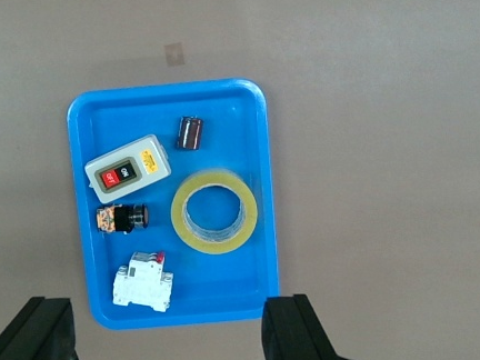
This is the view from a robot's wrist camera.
Query: Which item is narrower across in real life, the tape or the blue tray seen at 228,286?
Result: tape
Query: Which 3D move takes the tape seen at 212,241 to the blue tray seen at 228,286, stated as camera left/right, up/down and forward/back distances? In meters, please.
Result: right by 0.025, down by 0.075, forward by 0.052
